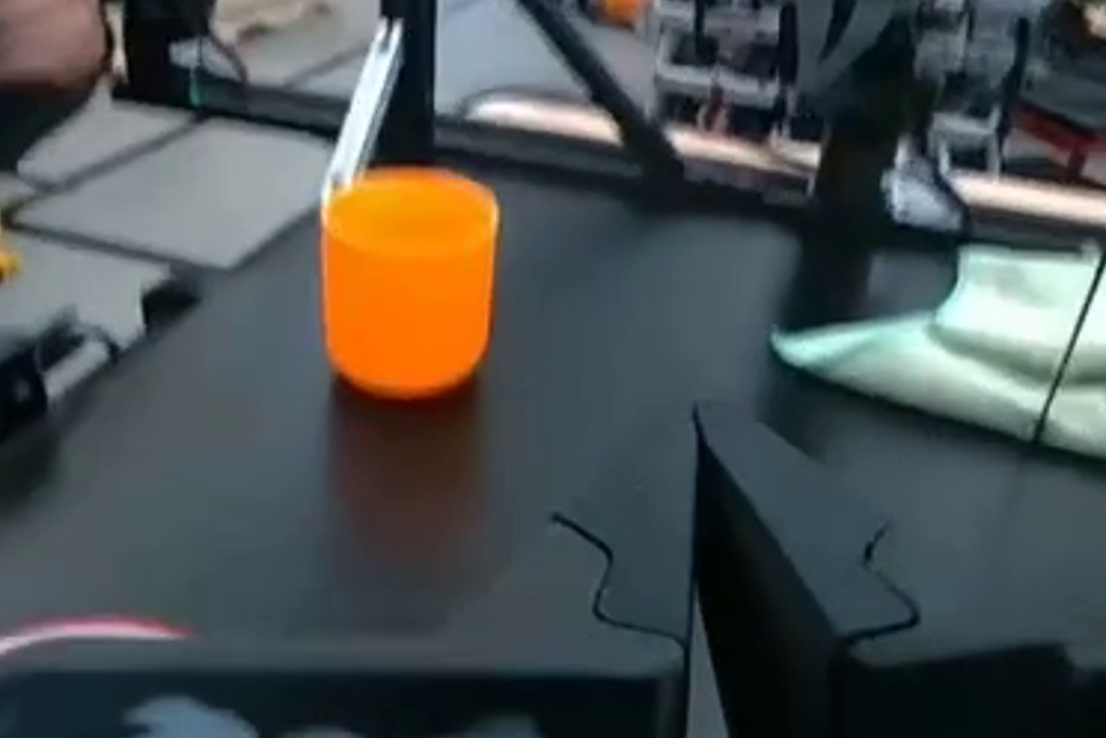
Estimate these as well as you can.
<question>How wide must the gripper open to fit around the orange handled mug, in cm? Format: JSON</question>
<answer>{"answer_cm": 8}</answer>
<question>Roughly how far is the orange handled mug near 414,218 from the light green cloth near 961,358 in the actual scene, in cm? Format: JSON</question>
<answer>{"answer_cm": 31}</answer>
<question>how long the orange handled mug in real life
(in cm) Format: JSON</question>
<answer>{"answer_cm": 12}</answer>
